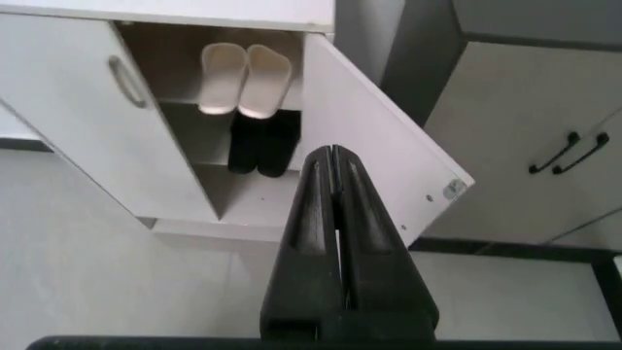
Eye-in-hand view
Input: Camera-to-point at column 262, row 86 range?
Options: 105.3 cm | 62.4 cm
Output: 62.4 cm
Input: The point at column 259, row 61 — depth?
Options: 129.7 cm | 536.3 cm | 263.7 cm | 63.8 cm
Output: 63.8 cm
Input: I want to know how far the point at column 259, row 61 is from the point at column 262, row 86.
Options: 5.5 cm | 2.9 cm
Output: 5.5 cm
